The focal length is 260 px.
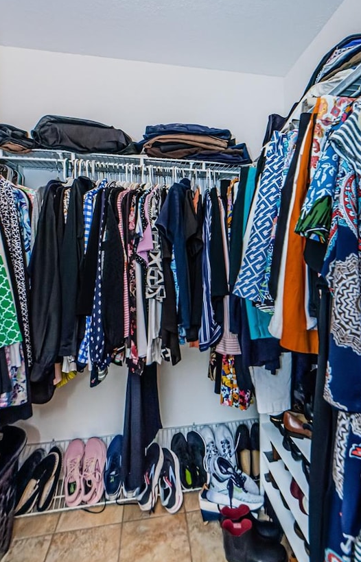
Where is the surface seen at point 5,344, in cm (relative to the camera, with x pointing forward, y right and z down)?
(88, -56, 20)

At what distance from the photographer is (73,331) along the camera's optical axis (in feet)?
3.43

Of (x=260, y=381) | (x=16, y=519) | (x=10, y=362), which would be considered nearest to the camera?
(x=10, y=362)

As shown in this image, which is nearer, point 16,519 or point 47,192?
point 47,192

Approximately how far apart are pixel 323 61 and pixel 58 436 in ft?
7.37

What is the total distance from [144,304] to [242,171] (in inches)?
25.3

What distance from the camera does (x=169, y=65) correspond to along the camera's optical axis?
4.68 feet

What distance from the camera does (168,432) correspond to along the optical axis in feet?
5.62

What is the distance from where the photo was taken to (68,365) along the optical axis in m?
1.14

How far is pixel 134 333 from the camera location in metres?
1.07

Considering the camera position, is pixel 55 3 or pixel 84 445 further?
pixel 84 445

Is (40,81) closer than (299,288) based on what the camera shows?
No

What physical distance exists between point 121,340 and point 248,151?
134cm

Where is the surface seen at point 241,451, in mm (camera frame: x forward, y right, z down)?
(1541, 348, 959)

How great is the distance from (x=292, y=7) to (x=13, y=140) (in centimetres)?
140

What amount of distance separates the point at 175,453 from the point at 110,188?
4.96 ft

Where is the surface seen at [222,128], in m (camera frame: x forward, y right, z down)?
(1.51, 0.25, -0.93)

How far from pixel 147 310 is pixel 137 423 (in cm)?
65

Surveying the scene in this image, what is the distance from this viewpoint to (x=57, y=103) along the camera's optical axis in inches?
54.5

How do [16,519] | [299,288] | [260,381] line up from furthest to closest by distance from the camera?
1. [16,519]
2. [260,381]
3. [299,288]

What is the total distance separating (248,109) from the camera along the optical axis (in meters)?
1.51

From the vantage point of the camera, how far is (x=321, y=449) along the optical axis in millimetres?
598

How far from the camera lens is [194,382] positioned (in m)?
1.68
